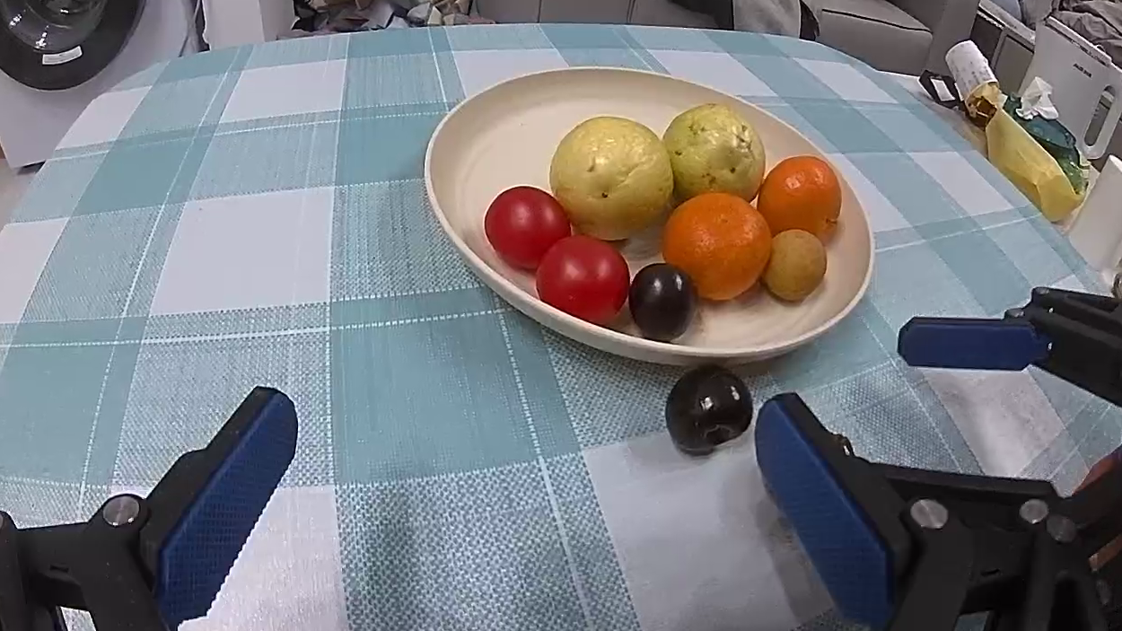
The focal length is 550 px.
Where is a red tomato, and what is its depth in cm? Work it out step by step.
Pixel: (528, 219)
Edge pixels: (497, 251), (552, 196)
Size in pixels = √((552 − 497)² + (251 − 196)²) = 78 px
Actual size ≈ 2.8 cm
Distance = focal length × actual size ÷ size in pixels = 550 × 2.8 ÷ 78 = 19.7 cm
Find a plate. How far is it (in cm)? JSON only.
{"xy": [497, 138], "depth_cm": 26.8}
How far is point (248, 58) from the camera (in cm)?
35.5
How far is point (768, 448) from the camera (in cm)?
10.2
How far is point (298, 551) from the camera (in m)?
0.124
